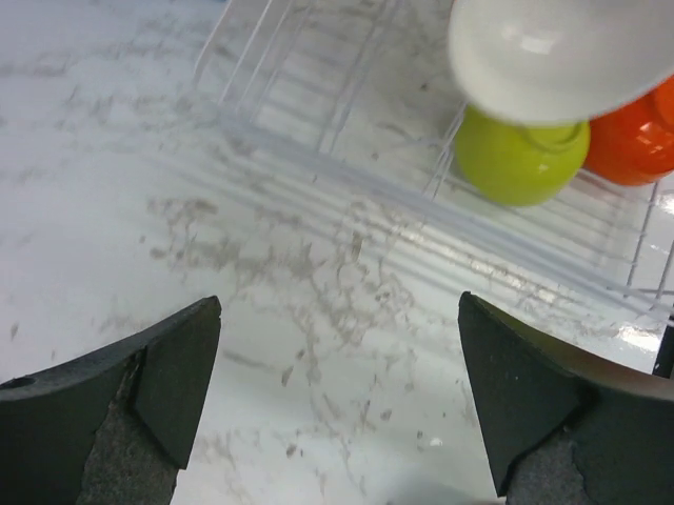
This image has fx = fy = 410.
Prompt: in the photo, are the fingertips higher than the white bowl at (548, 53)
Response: No.

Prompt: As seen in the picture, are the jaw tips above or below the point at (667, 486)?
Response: The jaw tips appear above the point at (667, 486) in the picture.

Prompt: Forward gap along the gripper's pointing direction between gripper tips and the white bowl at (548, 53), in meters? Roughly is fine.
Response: The white bowl at (548, 53): 0.14 m.

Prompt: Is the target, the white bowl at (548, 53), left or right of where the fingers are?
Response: Hmm, right.

